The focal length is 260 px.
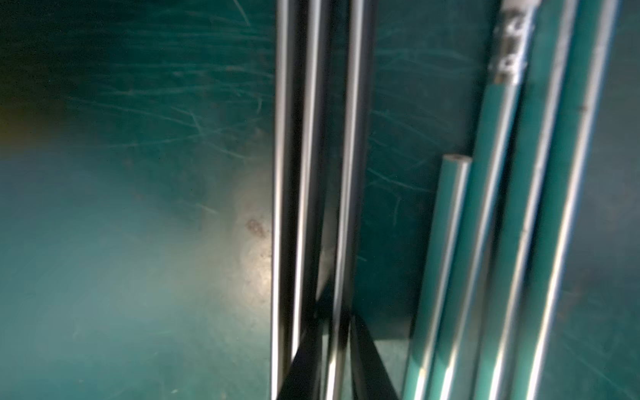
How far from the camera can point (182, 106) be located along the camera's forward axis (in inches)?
3.13

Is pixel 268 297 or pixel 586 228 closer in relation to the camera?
pixel 586 228

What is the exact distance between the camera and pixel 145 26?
0.242 feet

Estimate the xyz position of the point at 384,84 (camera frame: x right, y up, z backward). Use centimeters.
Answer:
(1.7, 2.9, -6.8)

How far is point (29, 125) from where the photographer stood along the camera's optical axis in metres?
0.091

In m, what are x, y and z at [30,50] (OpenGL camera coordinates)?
(-0.089, 0.043, -0.082)

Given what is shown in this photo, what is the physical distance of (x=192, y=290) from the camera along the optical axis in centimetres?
10.3

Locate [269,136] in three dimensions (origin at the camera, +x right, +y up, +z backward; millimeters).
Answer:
(-15, 18, -78)

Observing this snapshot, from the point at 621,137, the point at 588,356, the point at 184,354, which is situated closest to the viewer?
the point at 621,137

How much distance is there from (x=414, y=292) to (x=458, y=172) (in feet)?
0.132

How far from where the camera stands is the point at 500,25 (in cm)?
5.9

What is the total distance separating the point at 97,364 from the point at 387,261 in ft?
0.480

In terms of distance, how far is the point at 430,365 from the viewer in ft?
0.299

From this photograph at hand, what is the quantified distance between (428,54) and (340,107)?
0.99 inches

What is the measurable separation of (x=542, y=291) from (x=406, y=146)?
2.26 inches

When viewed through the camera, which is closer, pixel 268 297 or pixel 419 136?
pixel 419 136

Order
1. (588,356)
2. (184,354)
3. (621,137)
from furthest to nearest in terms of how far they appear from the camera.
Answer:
(184,354) > (588,356) > (621,137)

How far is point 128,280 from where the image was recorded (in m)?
0.107

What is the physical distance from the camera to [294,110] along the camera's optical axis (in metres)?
0.071

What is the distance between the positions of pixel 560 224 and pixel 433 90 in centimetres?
4.8

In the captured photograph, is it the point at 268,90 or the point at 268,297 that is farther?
the point at 268,297

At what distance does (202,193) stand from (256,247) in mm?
25

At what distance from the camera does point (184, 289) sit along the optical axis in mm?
104
